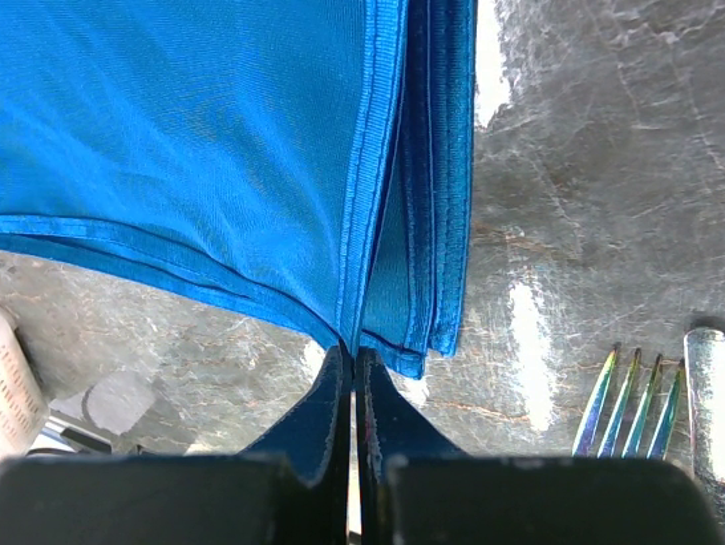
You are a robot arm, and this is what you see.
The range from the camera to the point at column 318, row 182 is 149 mm.
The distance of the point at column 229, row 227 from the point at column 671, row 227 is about 133 mm.
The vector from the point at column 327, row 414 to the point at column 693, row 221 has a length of 86 mm.
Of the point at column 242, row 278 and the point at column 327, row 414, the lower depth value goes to the point at column 327, row 414.
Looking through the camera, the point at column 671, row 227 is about 113 mm away.
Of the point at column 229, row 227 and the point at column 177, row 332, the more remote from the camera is the point at column 177, row 332.
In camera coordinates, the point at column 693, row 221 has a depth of 110 mm.
